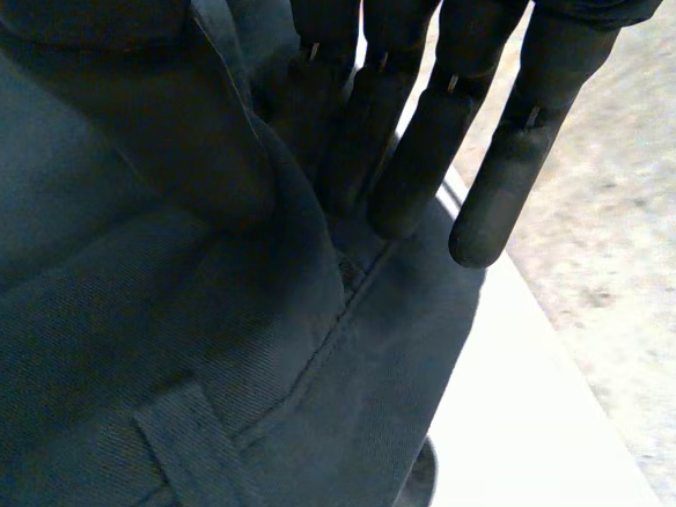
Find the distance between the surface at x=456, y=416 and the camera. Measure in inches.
16.6 in
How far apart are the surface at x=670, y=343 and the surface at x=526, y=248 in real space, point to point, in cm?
19.6 cm
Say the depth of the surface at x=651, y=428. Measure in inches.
21.4 in
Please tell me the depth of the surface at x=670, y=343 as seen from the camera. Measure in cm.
52.8 cm
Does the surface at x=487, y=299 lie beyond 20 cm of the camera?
yes
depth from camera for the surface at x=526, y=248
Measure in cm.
62.4 cm
